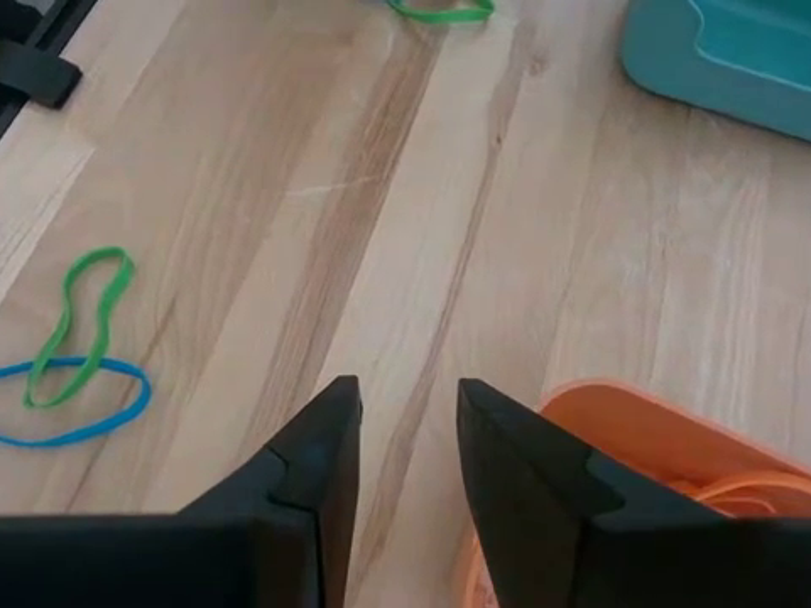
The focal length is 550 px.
**Drag the small orange plastic basket @ (664, 441) horizontally toward the nearest side edge of the frame. Which of its sides is at the back, right or left?**
Left.

**Would the part of the small orange plastic basket @ (664, 441) be in the half of this photo touching the neighbouring image if the neighbour went on the left?**
No.

